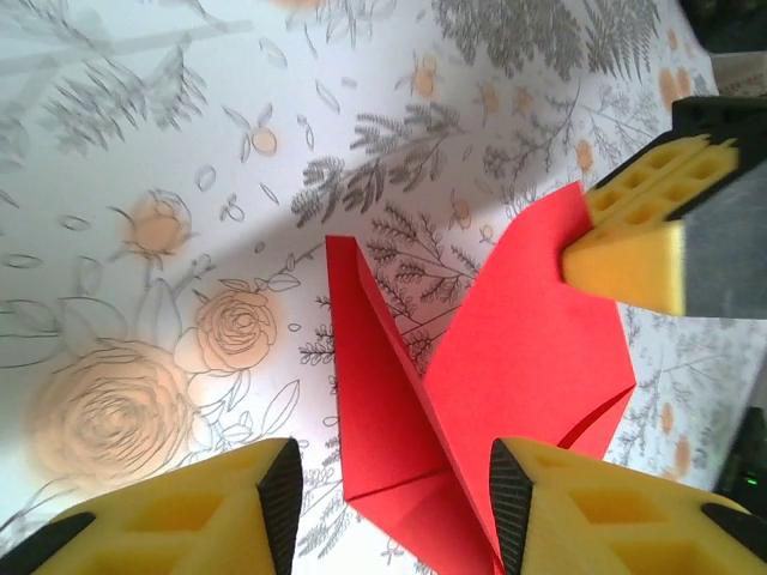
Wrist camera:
side shift to align with the red paper at (531,364) (centimeters; count left as positive): -5.2
the red paper at (531,364) distance along gripper axis (centimeters): 7.6
